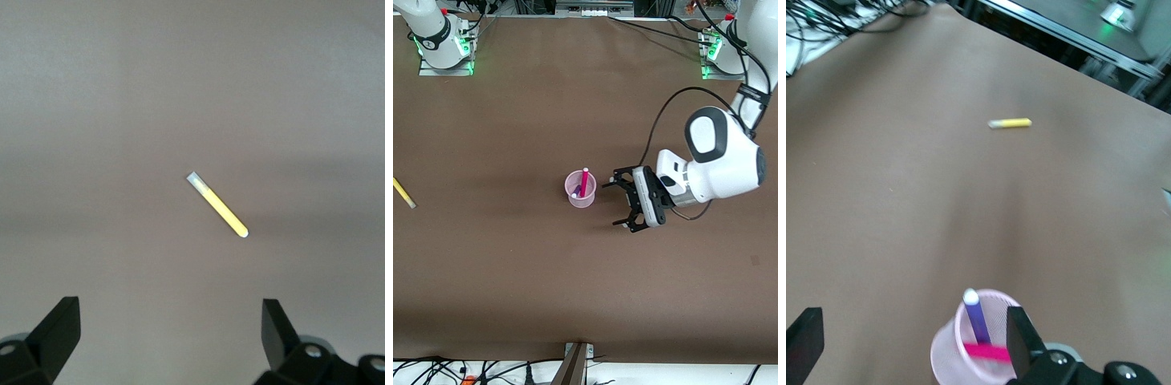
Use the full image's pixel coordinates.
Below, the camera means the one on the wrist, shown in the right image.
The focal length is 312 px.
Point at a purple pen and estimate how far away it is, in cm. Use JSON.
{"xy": [977, 317], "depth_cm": 32.5}
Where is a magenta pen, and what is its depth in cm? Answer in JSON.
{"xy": [985, 350], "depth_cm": 32.7}
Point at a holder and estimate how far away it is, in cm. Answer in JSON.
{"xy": [949, 358], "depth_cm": 32.5}
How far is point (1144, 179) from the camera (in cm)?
83.5
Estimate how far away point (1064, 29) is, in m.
1.841
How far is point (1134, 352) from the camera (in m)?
0.465
